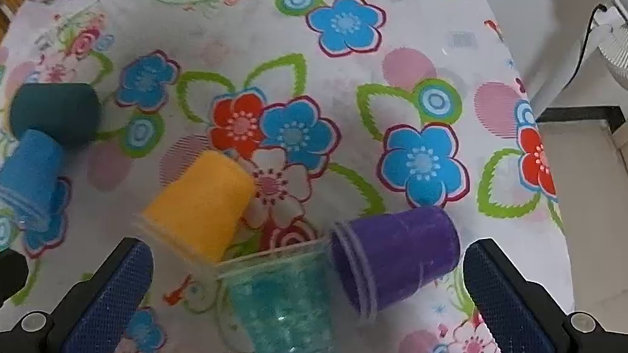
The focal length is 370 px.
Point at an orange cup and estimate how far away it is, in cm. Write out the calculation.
Location: (201, 206)
Edge pixels: (175, 180), (238, 232)
Apparent size = √((238 - 175)² + (232 - 180)²) = 82 px
True size ≈ 5.9 cm
Distance = focal length · true size / apparent size = 370 · 5.9 / 82 = 26.6 cm
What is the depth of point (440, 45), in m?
0.37
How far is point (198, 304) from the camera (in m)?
0.27
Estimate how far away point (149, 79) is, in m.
0.37
